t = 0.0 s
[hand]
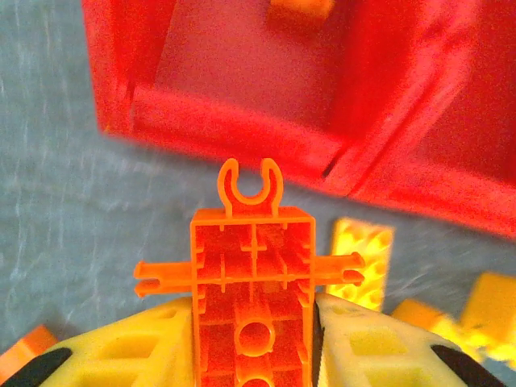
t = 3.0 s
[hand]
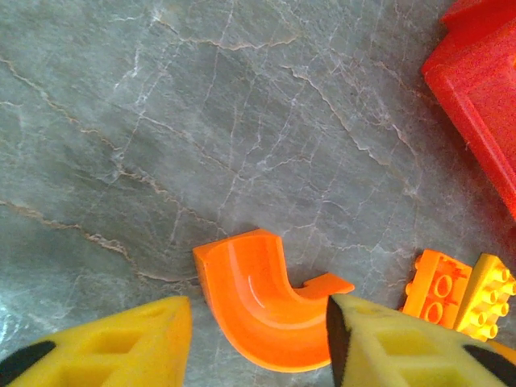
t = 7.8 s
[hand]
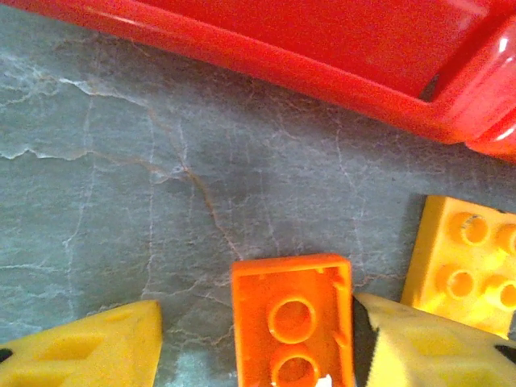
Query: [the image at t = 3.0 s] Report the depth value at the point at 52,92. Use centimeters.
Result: 10.5 cm
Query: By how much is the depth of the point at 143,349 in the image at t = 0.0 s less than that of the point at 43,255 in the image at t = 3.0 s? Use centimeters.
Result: 3.6 cm
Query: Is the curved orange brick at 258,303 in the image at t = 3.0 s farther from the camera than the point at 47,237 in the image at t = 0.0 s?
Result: no
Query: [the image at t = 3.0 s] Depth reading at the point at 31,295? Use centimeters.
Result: 10.8 cm
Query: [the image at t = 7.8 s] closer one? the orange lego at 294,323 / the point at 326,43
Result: the point at 326,43
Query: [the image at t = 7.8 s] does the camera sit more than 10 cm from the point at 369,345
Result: no
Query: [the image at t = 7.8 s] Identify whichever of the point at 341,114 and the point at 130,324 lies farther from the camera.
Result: the point at 341,114
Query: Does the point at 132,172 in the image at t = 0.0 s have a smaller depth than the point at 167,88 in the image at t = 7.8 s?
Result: no
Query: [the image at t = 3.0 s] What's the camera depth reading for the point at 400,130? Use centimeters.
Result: 16.9 cm
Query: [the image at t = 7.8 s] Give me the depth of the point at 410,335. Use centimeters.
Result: 6.9 cm
